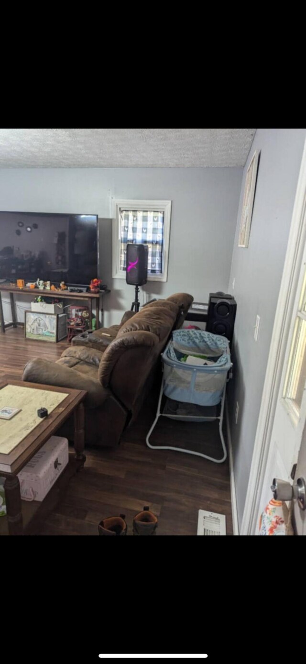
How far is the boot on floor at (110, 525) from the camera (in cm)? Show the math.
Edges: (98, 525), (127, 525)
Actual size ≈ 12.5 cm
Apparent size = 127 − 98 = 29 px
Focal length ≈ 300 px
Distance = focal length × actual size ÷ apparent size = 300 × 12.5 ÷ 29 = 129.3 cm
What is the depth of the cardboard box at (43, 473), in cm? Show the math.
Edges: (64, 438), (22, 500)
Actual size ≈ 36.8 cm
Apparent size = √((64 − 22)² + (500 − 438)²) = 75 px
Distance = focal length × actual size ÷ apparent size = 300 × 36.8 ÷ 75 = 147.2 cm
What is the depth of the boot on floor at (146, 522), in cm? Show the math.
Edges: (145, 506), (145, 535)
Actual size ≈ 12.8 cm
Apparent size = 535 − 506 = 29 px
Distance = focal length × actual size ÷ apparent size = 300 × 12.8 ÷ 29 = 132.4 cm
